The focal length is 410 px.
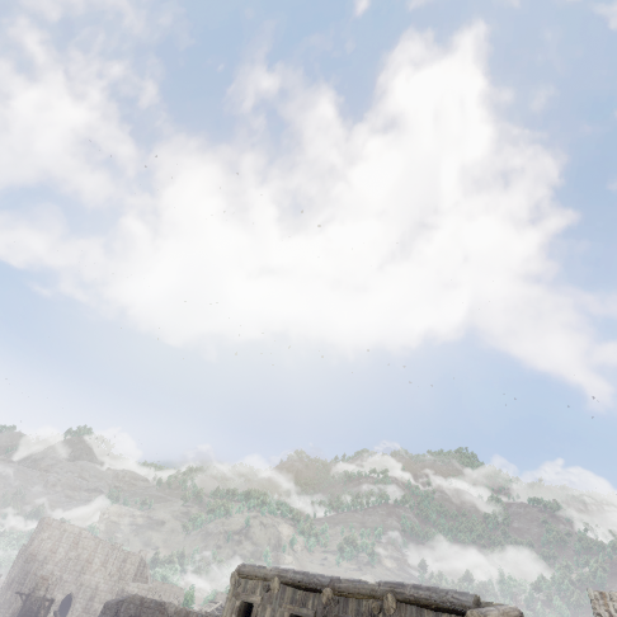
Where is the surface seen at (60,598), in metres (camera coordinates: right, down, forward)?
(-36.72, 42.81, 57.92)

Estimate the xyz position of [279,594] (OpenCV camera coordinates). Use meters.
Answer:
(-1.12, 9.57, 13.84)

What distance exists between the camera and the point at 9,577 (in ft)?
200

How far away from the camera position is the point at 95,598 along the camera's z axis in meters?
60.7

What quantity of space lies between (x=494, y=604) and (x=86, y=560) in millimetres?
70906

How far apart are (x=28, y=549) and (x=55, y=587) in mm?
14540

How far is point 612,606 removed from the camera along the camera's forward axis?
21906 millimetres

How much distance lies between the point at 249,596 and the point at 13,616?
53.9 metres

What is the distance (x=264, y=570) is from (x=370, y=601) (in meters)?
4.39

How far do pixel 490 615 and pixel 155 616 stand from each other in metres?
53.4

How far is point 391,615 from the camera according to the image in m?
11.4

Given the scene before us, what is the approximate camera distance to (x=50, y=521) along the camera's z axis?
197 ft

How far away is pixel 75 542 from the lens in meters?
61.2

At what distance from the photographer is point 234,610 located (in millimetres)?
14507

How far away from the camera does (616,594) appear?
22.0 m

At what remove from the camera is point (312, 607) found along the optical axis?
42.4 feet

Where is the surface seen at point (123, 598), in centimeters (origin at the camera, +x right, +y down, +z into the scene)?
(-2207, 3430, 4713)
